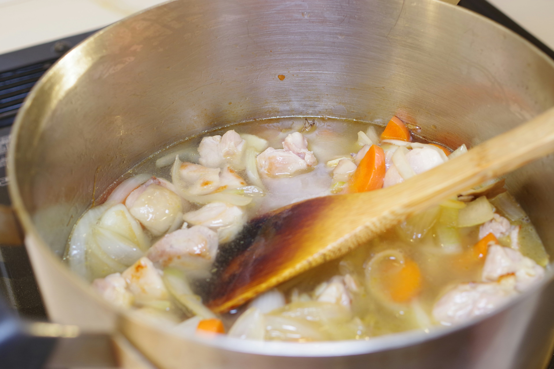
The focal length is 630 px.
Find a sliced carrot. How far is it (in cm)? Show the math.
Location: (369, 171)
Edges: (359, 191), (381, 148)
Size in the image = √((381 - 359)² + (191 - 148)²) = 48 px
Physical size ≈ 2.4 cm
Depth = focal length × physical size / size in the image = 630 × 2.4 / 48 = 31.5 cm
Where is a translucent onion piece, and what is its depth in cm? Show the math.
Location: (81, 240)
Edges: (73, 271), (92, 207)
Size in the image = √((92 - 73)² + (271 - 207)²) = 67 px
Physical size ≈ 3.2 cm
Depth = focal length × physical size / size in the image = 630 × 3.2 / 67 = 30.1 cm
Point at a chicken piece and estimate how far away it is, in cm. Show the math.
Location: (472, 300)
Edges: (432, 315), (514, 285)
Size in the image = √((514 - 432)² + (315 - 285)²) = 87 px
Physical size ≈ 3.7 cm
Depth = focal length × physical size / size in the image = 630 × 3.7 / 87 = 26.8 cm
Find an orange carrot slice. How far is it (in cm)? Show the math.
Location: (401, 280)
Edges: (396, 263), (406, 302)
Size in the image = √((406 - 396)² + (302 - 263)²) = 40 px
Physical size ≈ 1.8 cm
Depth = focal length × physical size / size in the image = 630 × 1.8 / 40 = 28.4 cm
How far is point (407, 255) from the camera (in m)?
0.295
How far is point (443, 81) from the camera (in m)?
0.325
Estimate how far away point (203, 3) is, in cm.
30.5
